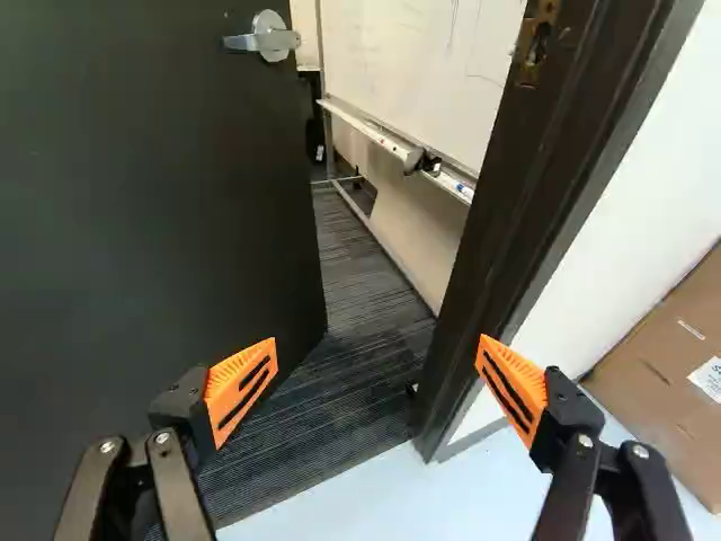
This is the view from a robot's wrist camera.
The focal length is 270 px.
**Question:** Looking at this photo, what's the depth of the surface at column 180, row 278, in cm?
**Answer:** 57.0 cm

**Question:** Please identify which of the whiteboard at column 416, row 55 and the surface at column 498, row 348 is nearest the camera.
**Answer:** the surface at column 498, row 348

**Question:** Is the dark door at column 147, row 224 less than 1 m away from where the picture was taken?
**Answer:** yep

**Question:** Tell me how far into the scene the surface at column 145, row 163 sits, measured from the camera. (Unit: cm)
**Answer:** 43.1 cm

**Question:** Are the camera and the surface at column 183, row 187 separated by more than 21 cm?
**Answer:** yep

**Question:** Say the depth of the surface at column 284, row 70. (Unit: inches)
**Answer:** 22.1 in

